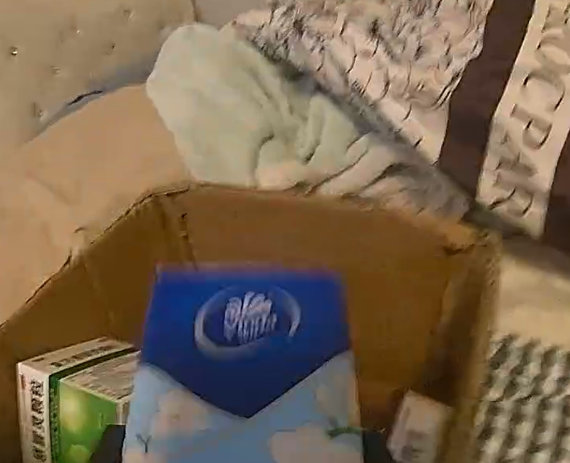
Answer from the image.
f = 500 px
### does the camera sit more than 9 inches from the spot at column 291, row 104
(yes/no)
Yes.

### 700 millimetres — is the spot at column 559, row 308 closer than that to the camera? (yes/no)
Yes.

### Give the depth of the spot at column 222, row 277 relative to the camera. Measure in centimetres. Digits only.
12.5

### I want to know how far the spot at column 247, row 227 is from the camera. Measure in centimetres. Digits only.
32.2

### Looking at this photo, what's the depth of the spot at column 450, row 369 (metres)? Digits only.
0.303

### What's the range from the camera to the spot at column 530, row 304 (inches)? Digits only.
16.3

